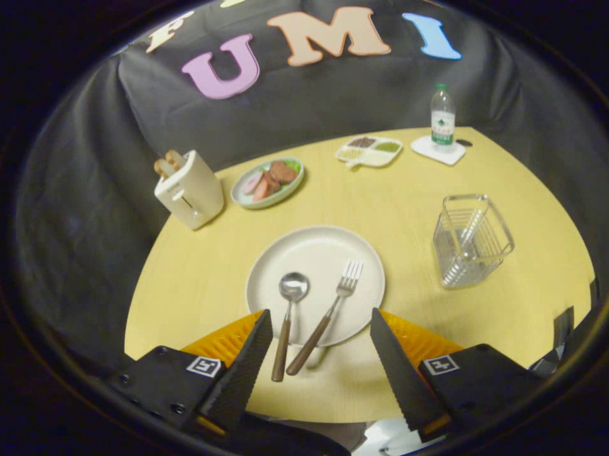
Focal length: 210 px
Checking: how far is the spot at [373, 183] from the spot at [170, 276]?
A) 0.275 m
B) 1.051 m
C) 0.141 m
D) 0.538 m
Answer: D
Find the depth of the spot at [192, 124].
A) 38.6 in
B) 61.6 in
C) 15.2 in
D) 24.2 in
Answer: D
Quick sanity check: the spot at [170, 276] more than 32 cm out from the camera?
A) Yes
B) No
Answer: A
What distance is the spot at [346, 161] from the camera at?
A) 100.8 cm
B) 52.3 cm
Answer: B
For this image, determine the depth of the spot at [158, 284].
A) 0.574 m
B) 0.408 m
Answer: B
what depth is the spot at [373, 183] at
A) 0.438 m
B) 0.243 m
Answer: A
